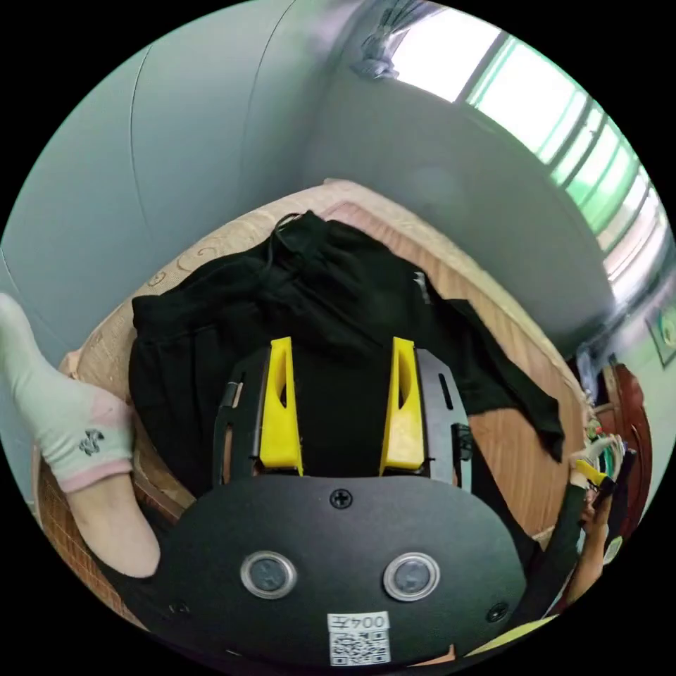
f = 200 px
what depth is pixel (393, 486) at
Answer:
Roughly 4.8 cm
what depth is pixel (420, 315) at
Answer:
Roughly 37.3 cm
what depth is pixel (475, 391) at
Answer:
Roughly 34.0 cm
what depth is pixel (375, 294) at
Answer:
Roughly 35.1 cm
what depth is pixel (399, 277) at
Answer:
Roughly 40.5 cm
